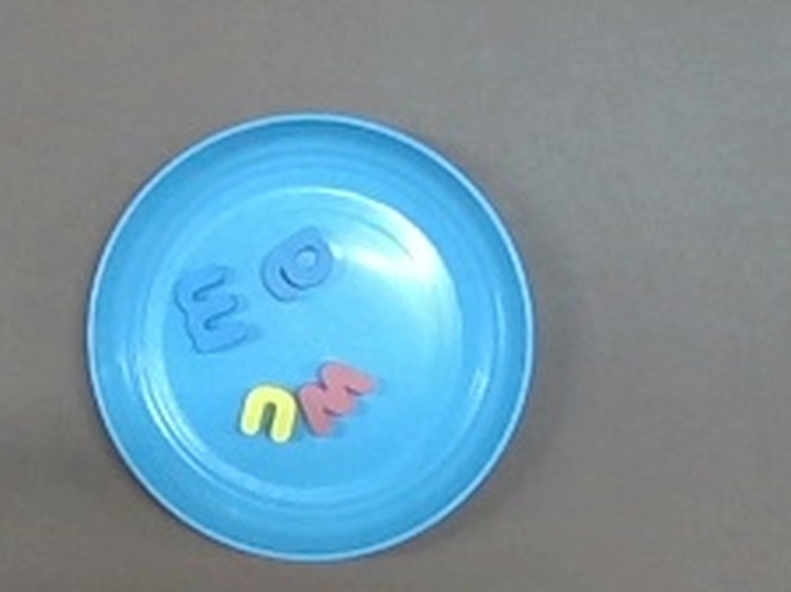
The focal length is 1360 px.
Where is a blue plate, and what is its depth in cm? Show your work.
Position in the image: (313, 320)
Edges: (89, 338), (530, 338)
Size in the image = 530 − 89 = 441 px
True size ≈ 19.6 cm
Distance = focal length × true size ÷ size in the image = 1360 × 19.6 ÷ 441 = 60.4 cm
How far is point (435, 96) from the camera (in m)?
0.609
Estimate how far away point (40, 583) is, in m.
0.639
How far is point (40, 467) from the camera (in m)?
0.633
